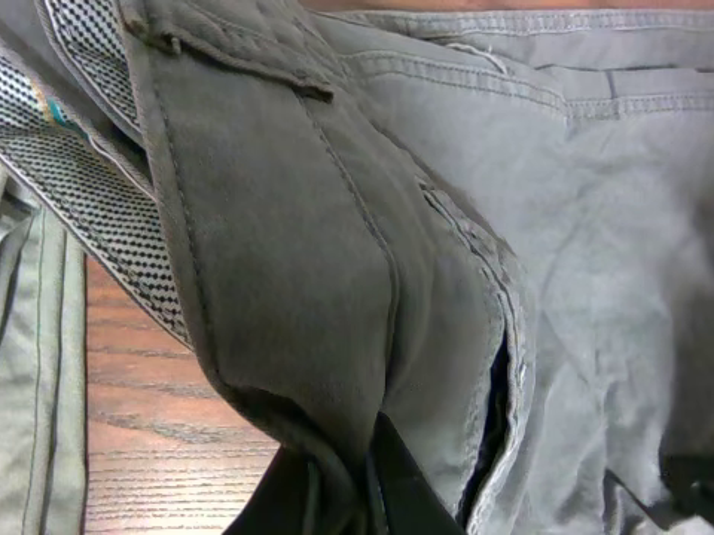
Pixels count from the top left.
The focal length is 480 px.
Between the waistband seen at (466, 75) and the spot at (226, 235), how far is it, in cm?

19.9 cm.

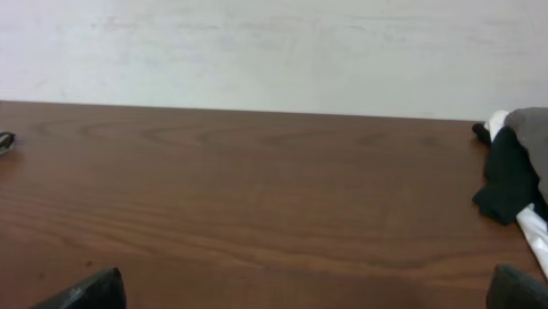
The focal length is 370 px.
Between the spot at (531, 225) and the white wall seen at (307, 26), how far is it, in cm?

39.0 cm.

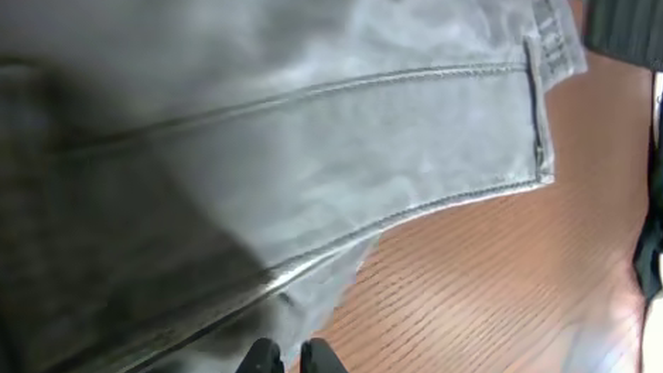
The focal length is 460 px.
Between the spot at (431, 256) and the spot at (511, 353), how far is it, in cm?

10.7 cm.

